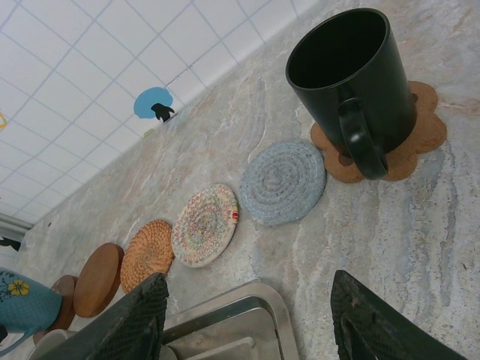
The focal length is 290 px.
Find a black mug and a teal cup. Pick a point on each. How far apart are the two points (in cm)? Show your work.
Black mug: pixel (373, 112), depth ≈ 21.8 cm
Teal cup: pixel (31, 305), depth ≈ 41.7 cm
Offset across the image ≈ 46.4 cm
Depth offset = 41.7 − 21.8 = 19.9 cm
Distance = √(offset across the image² + depth offset²) = √(46.4² + 19.9²) = 50.5 cm
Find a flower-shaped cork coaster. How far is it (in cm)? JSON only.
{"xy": [427, 136], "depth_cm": 24.4}
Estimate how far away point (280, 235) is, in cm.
29.3
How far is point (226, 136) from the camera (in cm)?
43.1
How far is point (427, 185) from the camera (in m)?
0.231
